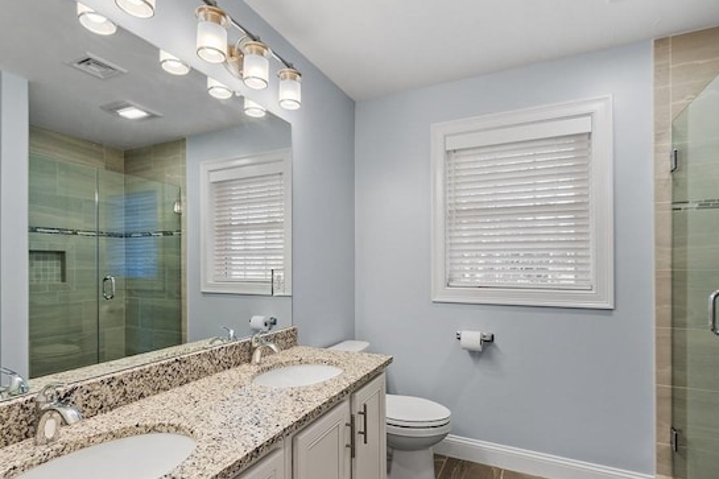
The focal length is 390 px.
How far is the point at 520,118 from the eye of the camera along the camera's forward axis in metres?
2.37

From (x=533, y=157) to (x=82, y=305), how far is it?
7.71 ft

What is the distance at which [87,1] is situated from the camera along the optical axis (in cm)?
123

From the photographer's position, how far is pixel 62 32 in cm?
118

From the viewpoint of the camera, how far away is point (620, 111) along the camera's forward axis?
7.01 ft

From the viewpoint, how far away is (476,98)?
251 cm

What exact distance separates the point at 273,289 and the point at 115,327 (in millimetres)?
789

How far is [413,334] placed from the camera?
8.57 feet

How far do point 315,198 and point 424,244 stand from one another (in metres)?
0.79

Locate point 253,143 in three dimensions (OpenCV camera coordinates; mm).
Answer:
(-516, -469, 1916)

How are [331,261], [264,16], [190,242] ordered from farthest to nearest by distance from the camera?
[331,261]
[264,16]
[190,242]

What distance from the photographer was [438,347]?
2.53 meters

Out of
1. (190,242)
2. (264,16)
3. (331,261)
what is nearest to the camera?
(190,242)

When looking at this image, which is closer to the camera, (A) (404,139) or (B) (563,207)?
(B) (563,207)

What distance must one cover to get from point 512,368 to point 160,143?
222 centimetres

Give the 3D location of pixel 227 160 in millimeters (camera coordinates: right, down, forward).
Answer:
(-599, -357, 1777)

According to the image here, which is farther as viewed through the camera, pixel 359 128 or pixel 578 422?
pixel 359 128

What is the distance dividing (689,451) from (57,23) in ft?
10.1

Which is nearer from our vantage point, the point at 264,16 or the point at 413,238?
the point at 264,16

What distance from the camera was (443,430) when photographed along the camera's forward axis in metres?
2.03

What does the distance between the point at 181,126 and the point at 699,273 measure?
95.2 inches

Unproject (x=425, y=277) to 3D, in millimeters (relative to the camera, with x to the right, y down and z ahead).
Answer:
(447, 262, 2588)

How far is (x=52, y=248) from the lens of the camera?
1.13 meters
